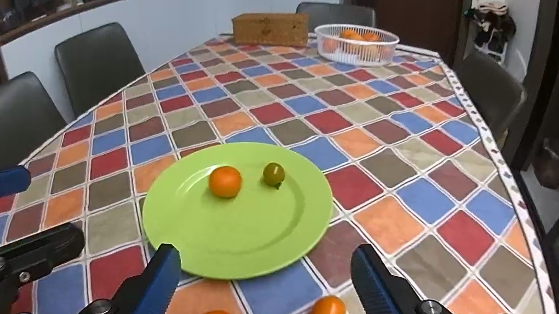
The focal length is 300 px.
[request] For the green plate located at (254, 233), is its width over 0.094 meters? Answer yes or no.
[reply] yes
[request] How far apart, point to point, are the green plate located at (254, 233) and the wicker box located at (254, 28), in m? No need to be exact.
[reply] 0.83
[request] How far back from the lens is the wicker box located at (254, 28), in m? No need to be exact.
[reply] 0.94
